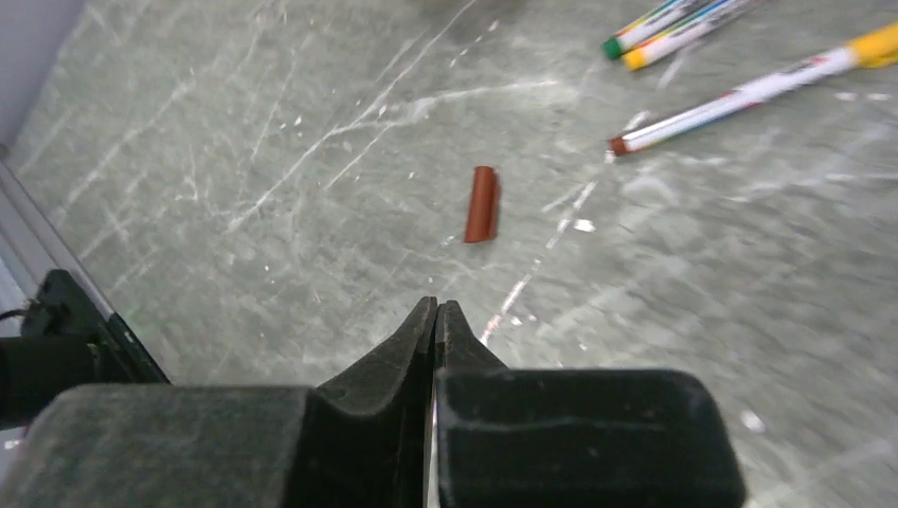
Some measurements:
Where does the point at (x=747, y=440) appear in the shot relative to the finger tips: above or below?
Below
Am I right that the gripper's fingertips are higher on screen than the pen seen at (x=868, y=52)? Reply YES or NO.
NO
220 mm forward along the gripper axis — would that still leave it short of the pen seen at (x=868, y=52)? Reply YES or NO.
NO
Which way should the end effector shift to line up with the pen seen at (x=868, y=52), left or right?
Right
